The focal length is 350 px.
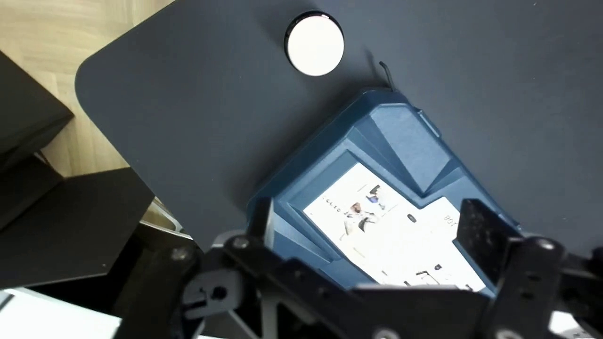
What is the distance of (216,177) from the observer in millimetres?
515

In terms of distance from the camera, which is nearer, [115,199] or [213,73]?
[213,73]

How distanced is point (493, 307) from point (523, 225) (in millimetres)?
596

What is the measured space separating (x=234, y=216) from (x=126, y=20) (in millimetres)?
907

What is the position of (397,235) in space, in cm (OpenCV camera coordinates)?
(12.6, 8.6, 46.3)

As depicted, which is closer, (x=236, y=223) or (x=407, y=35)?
(x=407, y=35)

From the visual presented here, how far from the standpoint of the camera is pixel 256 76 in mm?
456

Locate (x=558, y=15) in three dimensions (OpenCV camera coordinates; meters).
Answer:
(0.324, -0.198, 0.438)

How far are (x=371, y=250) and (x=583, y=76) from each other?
0.375 m

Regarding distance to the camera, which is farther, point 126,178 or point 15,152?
point 126,178

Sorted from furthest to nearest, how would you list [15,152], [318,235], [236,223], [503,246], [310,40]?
[15,152] → [236,223] → [318,235] → [310,40] → [503,246]

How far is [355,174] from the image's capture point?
16.59 inches

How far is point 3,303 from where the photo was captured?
91.4 cm

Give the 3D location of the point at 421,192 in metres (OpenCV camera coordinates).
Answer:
(0.149, 0.027, 0.435)

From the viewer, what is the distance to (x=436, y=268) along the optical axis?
1.611ft

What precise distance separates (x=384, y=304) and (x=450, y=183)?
38.0 cm

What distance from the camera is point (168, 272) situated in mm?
98

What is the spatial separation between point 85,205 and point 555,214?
1287 mm

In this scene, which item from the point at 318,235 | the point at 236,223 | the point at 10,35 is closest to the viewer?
the point at 318,235

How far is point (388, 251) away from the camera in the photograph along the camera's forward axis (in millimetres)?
475

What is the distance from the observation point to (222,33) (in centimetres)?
43.2

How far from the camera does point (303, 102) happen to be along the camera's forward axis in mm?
473

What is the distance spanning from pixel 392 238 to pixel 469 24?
0.292 m
